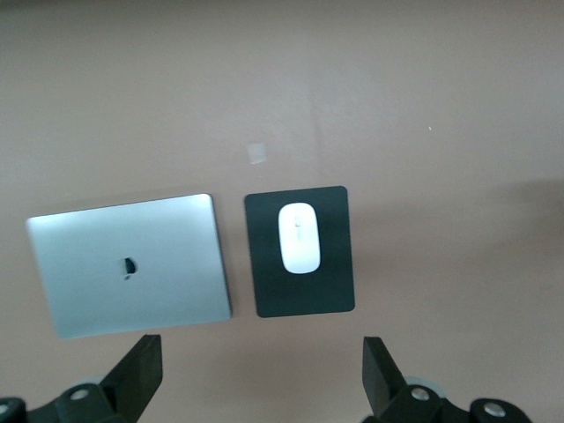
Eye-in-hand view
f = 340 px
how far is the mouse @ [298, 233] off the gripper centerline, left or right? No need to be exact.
3 centimeters right
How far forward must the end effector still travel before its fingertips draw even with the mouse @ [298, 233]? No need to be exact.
about 38 centimeters
